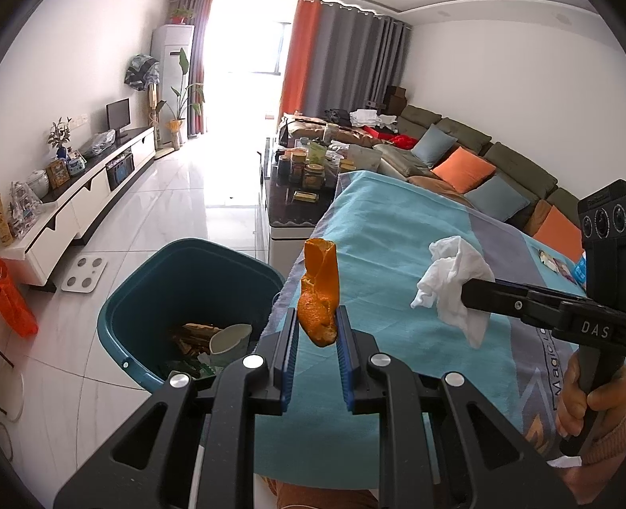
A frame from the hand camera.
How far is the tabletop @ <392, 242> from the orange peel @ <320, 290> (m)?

0.18 meters.

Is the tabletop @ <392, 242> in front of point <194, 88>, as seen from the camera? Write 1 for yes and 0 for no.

1

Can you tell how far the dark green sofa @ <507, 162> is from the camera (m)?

1.42 meters.

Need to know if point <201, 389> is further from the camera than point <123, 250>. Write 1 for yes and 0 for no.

0

